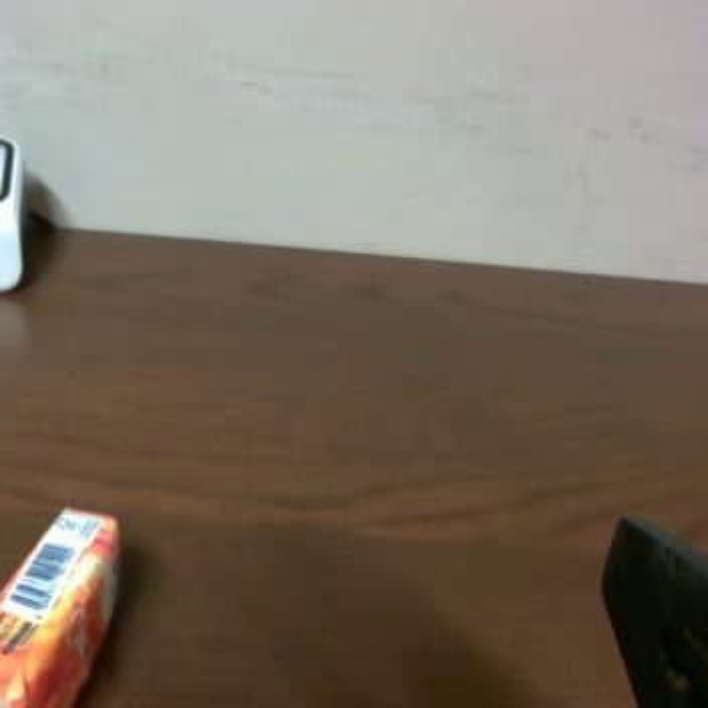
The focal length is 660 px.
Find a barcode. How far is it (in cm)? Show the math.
Position in the image: (39, 584)
Endpoints: (26, 605), (56, 546)
Apparent span = √((56 − 26)² + (605 − 546)²) = 66 px
True span ≈ 2.3 cm
Depth = focal length × true span / apparent span = 660 × 2.3 / 66 = 23.0 cm
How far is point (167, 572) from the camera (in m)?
0.283
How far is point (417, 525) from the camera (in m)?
0.317
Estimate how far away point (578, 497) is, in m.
0.343
